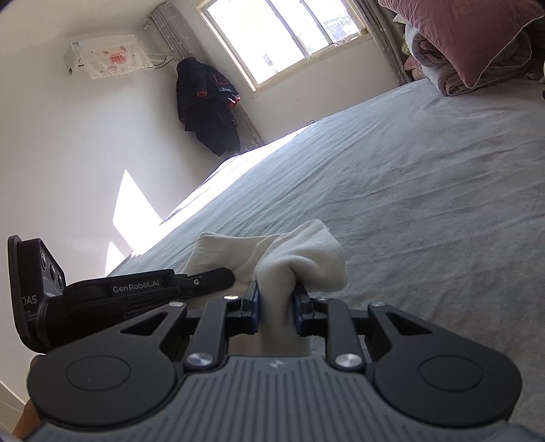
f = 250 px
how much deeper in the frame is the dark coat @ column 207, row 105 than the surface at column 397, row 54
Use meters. About 0.66 m.
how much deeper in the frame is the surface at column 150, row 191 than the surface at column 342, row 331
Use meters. About 1.90 m.
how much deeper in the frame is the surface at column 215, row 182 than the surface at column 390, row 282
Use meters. About 1.23 m.
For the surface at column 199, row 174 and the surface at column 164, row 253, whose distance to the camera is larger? The surface at column 199, row 174.
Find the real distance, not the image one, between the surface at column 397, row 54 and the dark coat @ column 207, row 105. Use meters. About 1.86 m.
